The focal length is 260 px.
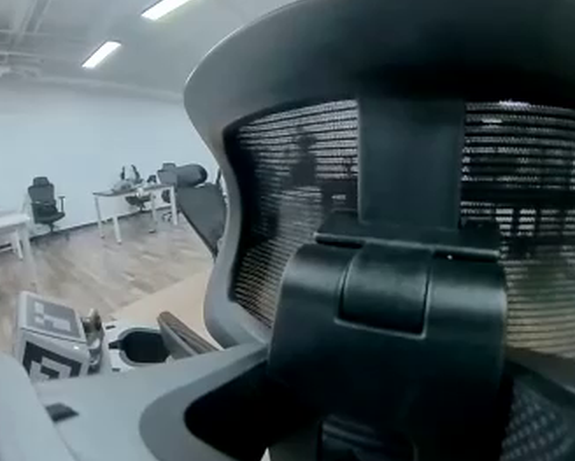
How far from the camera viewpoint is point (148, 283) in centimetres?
258.2

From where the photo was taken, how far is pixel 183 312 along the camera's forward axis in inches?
26.85

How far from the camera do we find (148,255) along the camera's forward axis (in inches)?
132.83

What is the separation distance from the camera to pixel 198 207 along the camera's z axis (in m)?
1.566

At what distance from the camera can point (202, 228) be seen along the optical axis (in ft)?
4.950

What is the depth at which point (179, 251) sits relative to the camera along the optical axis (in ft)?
11.569

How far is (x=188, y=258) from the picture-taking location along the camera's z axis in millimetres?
3258

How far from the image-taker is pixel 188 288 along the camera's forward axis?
31.89 inches
